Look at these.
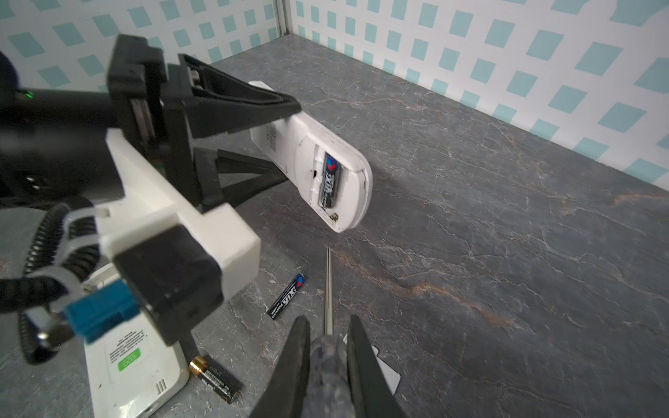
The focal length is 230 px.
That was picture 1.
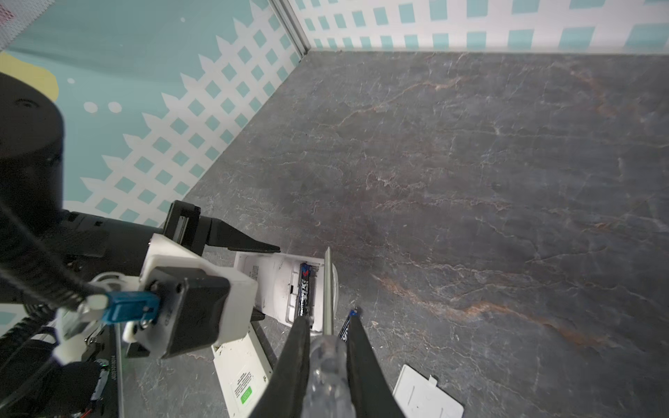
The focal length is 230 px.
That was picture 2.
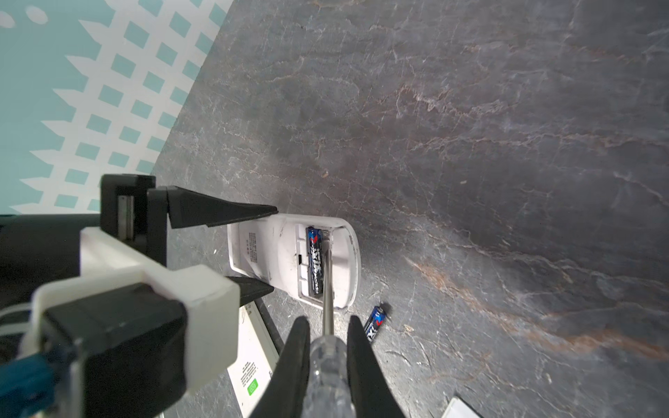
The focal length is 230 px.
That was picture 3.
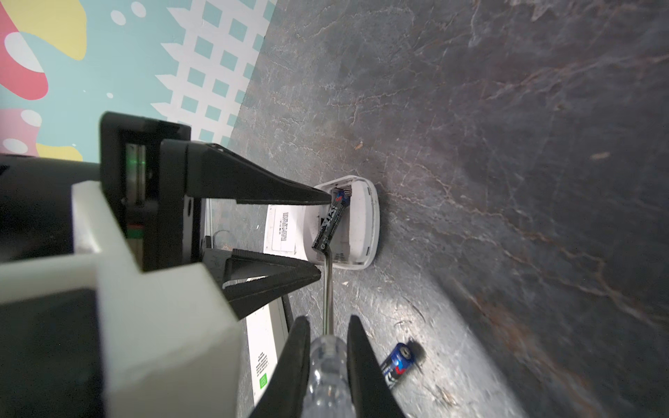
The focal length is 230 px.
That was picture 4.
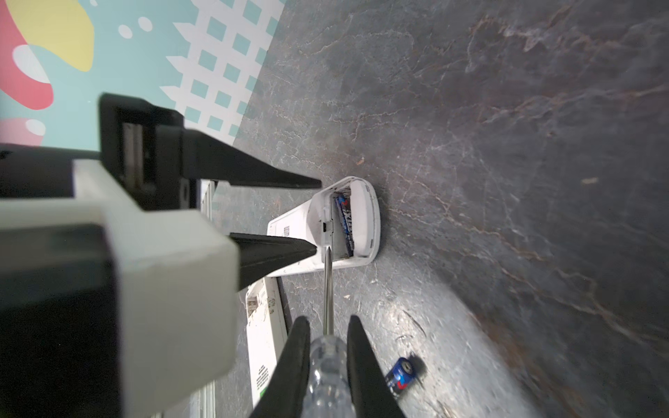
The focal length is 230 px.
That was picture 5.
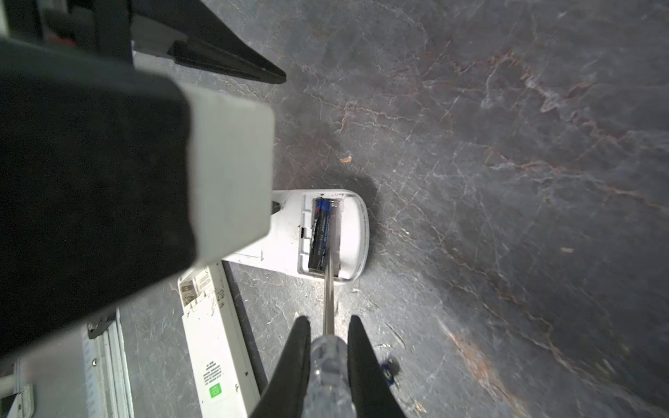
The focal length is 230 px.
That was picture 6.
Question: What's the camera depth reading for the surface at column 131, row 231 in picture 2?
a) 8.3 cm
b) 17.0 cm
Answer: b) 17.0 cm

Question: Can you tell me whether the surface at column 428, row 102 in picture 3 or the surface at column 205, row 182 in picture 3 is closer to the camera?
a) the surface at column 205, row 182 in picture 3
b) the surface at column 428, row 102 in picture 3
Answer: b) the surface at column 428, row 102 in picture 3

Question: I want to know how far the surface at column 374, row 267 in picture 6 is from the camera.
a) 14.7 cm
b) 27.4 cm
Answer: a) 14.7 cm

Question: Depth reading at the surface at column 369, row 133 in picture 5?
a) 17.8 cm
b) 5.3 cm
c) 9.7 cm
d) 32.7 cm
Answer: a) 17.8 cm

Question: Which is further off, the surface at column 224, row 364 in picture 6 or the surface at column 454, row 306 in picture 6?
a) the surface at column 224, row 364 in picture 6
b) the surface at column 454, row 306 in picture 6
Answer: a) the surface at column 224, row 364 in picture 6

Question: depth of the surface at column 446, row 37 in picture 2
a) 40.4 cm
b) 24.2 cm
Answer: a) 40.4 cm

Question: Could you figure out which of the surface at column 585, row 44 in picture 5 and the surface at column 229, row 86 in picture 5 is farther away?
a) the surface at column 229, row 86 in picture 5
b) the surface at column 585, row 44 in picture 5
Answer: a) the surface at column 229, row 86 in picture 5

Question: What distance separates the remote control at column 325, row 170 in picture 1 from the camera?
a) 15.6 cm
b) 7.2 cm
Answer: a) 15.6 cm

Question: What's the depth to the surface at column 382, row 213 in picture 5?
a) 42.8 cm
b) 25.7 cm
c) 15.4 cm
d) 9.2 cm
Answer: c) 15.4 cm

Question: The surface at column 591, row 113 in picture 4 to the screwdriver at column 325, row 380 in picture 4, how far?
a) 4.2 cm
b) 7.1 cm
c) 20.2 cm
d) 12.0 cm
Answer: d) 12.0 cm

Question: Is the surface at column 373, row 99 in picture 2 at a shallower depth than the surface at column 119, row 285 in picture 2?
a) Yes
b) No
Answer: b) No

